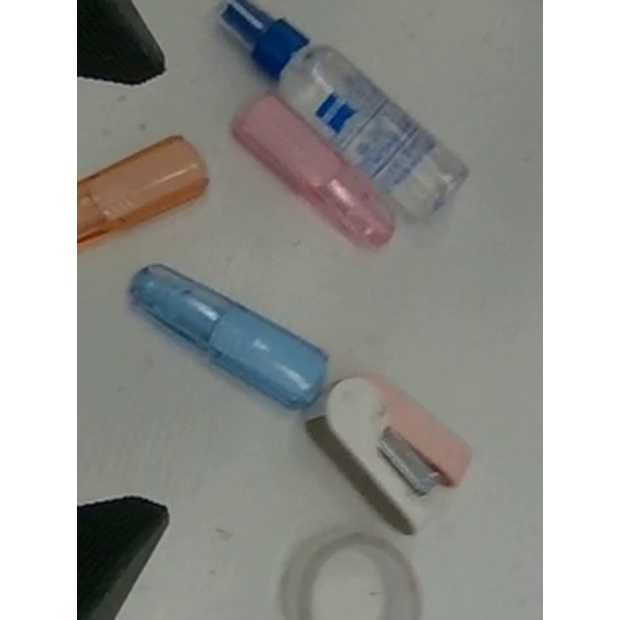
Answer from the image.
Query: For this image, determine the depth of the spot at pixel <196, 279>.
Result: From where the picture was taken, the spot at pixel <196, 279> is about 31.9 centimeters away.
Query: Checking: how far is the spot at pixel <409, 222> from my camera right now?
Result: Looking through the camera, the spot at pixel <409, 222> is about 35.9 centimeters away.
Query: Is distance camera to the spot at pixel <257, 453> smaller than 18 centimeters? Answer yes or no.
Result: no
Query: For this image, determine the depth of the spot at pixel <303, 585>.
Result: From where the picture was taken, the spot at pixel <303, 585> is about 28.9 centimeters away.
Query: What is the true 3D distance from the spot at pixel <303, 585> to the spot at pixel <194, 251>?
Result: The distance separating the spot at pixel <303, 585> and the spot at pixel <194, 251> is roughly 13.8 centimeters.
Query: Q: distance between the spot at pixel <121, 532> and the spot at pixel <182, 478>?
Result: A straight line from the spot at pixel <121, 532> to the spot at pixel <182, 478> would be 17.3 centimeters long.
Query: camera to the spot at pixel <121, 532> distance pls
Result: The spot at pixel <121, 532> has a depth from the camera of 12.8 centimeters.
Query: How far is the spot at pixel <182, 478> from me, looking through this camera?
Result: Measured from the camera, the spot at pixel <182, 478> is 29.8 centimeters away.
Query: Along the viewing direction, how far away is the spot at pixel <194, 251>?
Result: Measured from the camera, the spot at pixel <194, 251> is 32.2 centimeters away.
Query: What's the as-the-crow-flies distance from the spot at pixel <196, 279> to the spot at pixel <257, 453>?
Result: Measured in 3D, the distance from the spot at pixel <196, 279> to the spot at pixel <257, 453> is 7.5 centimeters.
